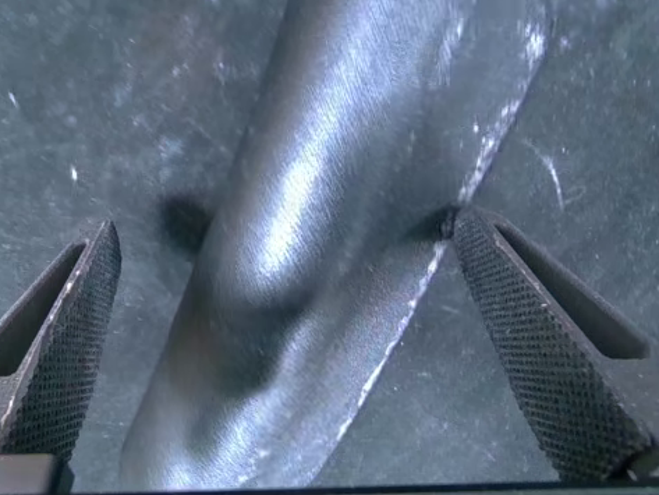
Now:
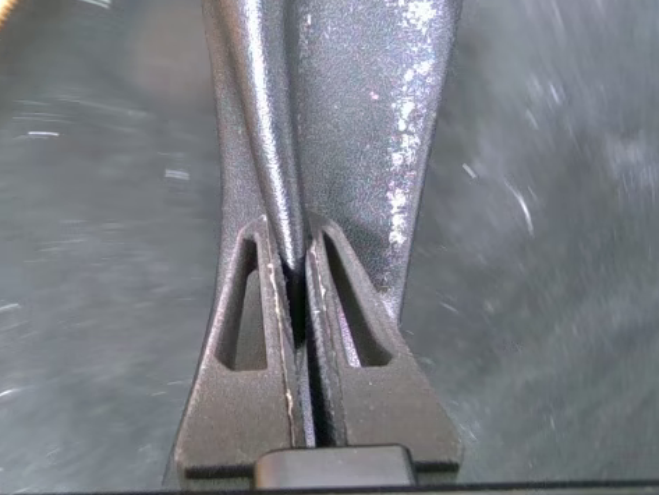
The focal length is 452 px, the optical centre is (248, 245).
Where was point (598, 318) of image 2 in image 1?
[656, 308]
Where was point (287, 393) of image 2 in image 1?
on the gripper
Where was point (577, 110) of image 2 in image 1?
[638, 19]
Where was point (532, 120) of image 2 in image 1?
[567, 43]
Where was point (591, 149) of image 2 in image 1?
[656, 77]
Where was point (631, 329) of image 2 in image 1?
out of view
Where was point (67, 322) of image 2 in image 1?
out of view
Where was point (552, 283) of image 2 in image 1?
[593, 269]
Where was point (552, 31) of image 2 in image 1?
out of view
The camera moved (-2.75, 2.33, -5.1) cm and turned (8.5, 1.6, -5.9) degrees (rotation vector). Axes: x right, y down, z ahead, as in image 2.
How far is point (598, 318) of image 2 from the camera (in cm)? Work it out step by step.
Match in image 1: (656, 308)
Lens distortion: small
Without the rotation = (656, 308) rotated by (-8.5, -1.6, 5.9) degrees = (637, 418)
Disparity in y = 418 - 318 = 100 px
Pixels from centre = 418 - 245 = 173 px
Depth = (focal length × move down - pixels from centre × move ahead) / disparity = (452 × 2.33 - 173 × (-5.1)) / 100 = (1053.16 - (-882.3)) / 100 = 1935.46 / 100 = 19.4 cm
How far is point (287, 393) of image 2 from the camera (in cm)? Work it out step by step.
Match in image 1: it moves with the camera, so can't triangulate
Estimated depth ≈ 7.5 cm
